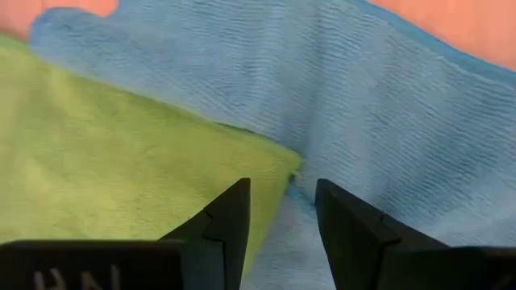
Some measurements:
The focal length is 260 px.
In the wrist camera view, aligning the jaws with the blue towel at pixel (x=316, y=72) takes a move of 1.4 cm right and 4.7 cm up.
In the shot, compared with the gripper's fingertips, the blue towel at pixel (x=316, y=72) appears higher.
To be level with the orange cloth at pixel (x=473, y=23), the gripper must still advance 2.1 cm.
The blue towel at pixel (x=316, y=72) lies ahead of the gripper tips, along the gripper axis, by 1.9 cm.
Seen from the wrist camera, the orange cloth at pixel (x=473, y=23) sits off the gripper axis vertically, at 6.7 cm up.
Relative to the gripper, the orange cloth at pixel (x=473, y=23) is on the right.
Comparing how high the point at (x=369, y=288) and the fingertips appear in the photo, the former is lower.
